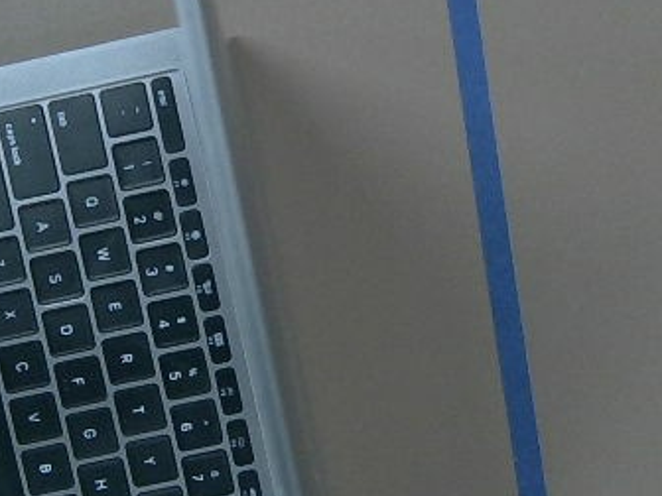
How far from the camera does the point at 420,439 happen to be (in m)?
0.340

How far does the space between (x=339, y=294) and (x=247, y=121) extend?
0.071m

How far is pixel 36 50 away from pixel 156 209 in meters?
0.071

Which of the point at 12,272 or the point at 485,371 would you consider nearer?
the point at 12,272

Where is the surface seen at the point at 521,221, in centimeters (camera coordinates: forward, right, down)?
(33.2, 6.8, -1.0)

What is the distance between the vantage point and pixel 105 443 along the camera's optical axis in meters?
0.321

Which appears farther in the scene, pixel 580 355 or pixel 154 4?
pixel 580 355

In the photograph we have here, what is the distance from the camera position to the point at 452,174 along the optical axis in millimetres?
329

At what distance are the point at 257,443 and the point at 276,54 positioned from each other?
0.455ft

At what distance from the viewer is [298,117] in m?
0.327

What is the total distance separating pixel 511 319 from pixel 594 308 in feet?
0.098

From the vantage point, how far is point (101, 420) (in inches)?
12.58

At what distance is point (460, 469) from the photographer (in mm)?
341

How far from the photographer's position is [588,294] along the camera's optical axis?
1.099 ft

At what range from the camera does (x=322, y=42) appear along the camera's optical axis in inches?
12.76

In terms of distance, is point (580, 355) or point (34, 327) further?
point (580, 355)

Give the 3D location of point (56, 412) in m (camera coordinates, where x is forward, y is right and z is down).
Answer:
(0.319, -0.097, 0.058)

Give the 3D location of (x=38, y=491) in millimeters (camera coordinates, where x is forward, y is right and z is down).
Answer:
(322, -104, 87)

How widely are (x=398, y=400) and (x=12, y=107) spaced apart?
0.173 meters

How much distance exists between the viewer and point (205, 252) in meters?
0.316

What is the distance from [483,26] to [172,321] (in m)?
0.151
